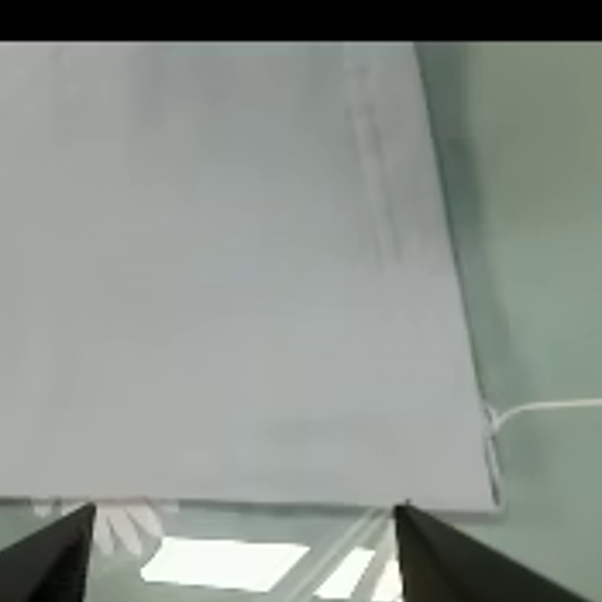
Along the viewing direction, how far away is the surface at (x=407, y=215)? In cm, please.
24.4

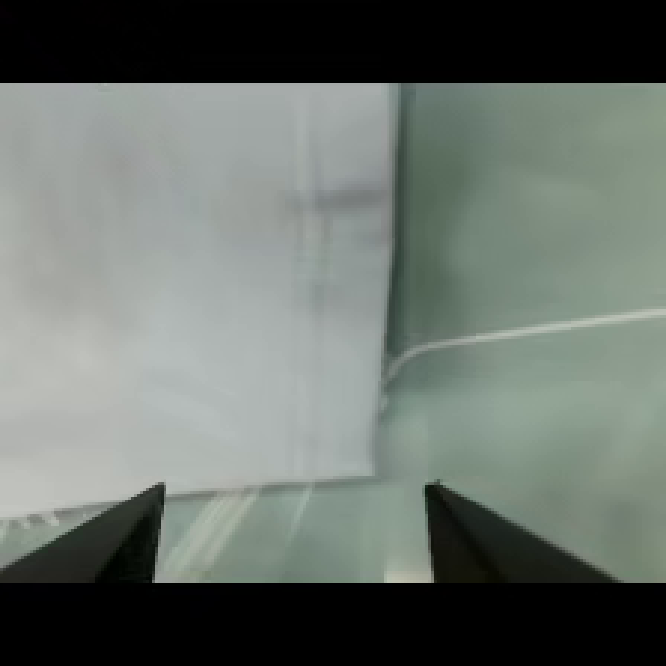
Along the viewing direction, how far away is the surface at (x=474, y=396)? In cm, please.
19.3

